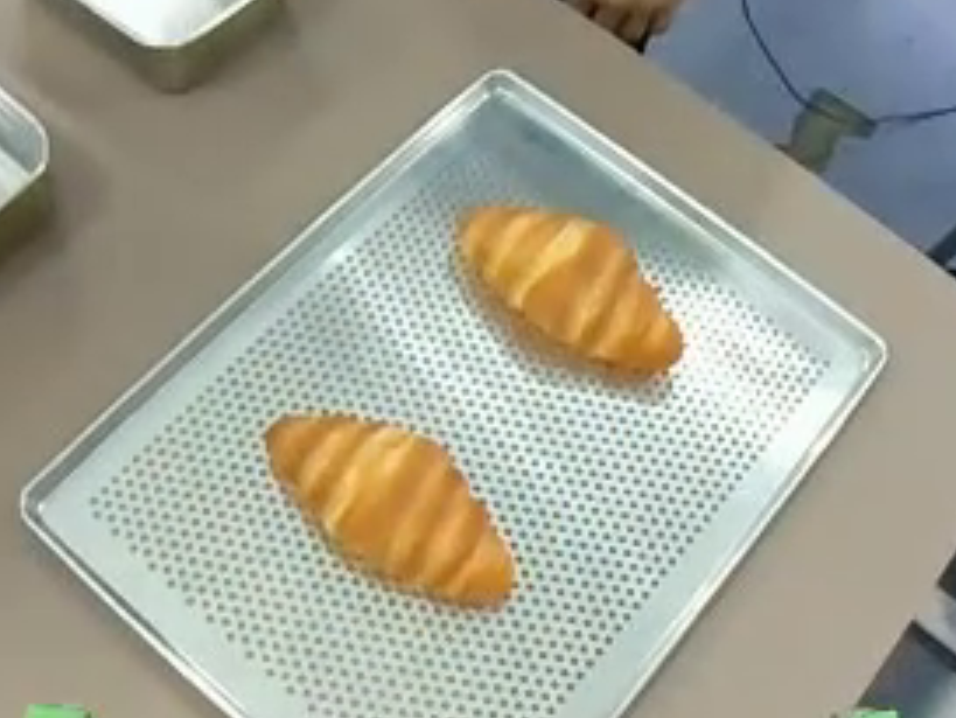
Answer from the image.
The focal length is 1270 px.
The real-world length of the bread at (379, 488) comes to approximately 13.5 cm.
